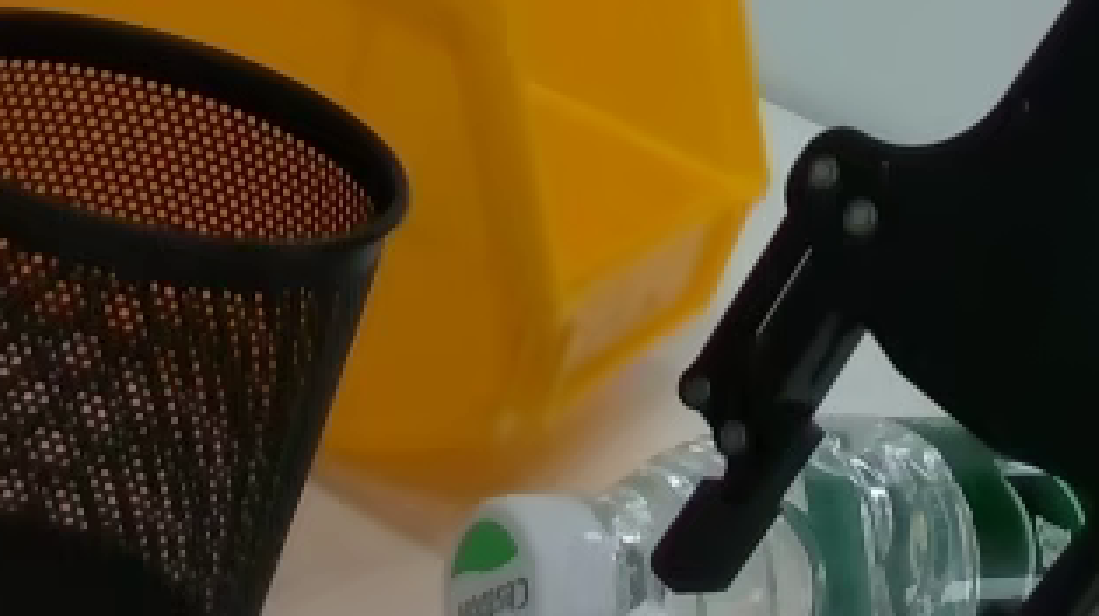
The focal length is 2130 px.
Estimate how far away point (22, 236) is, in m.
0.290
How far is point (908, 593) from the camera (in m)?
0.408
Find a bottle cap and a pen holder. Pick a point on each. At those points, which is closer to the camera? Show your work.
Bottle cap: pixel (533, 575), depth ≈ 37.0 cm
Pen holder: pixel (106, 243), depth ≈ 29.0 cm
Comparison: 29.0 < 37.0
Closer to the camera: pen holder
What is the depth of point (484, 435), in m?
0.441
